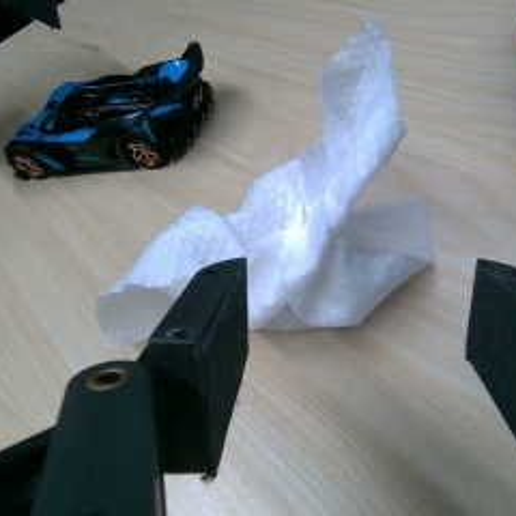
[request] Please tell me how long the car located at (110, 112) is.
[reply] 13.1 cm
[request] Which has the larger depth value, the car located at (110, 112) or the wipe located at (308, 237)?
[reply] The car
